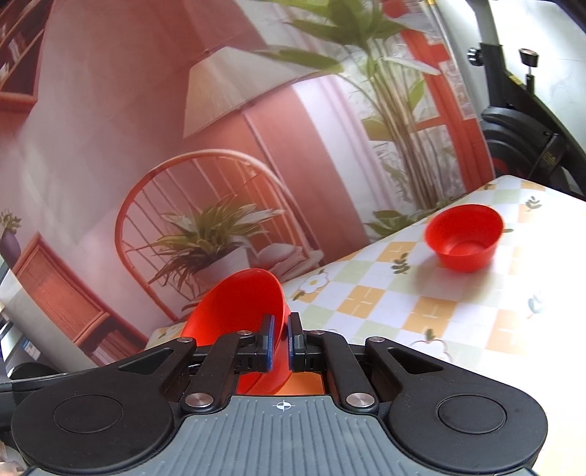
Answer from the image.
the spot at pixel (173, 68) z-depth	398 mm.
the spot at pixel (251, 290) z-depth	197 mm.
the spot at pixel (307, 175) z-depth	551 mm.
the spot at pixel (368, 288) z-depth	404 mm.
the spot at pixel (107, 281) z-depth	588 mm.
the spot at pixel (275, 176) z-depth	543 mm.
